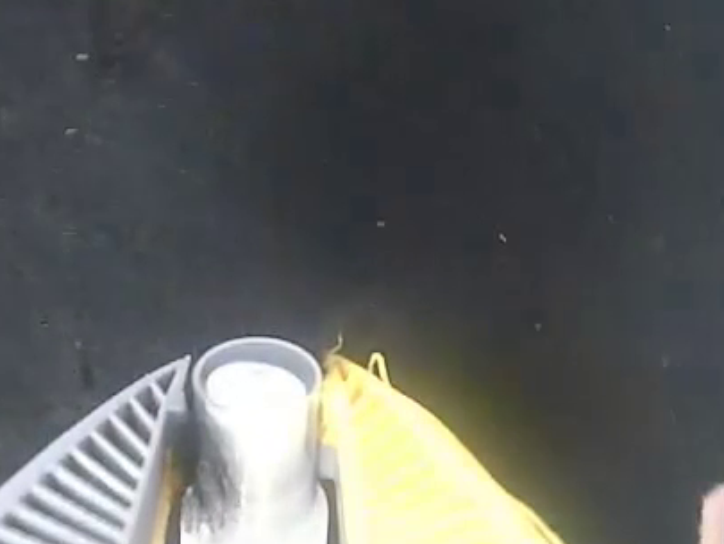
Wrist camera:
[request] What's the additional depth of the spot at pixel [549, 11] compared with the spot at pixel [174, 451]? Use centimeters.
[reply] 11.2 cm
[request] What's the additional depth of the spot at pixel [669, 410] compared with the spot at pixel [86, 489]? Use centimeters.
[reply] 13.1 cm
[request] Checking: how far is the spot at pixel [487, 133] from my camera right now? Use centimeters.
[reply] 22.3 cm
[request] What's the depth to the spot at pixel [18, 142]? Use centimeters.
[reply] 20.7 cm
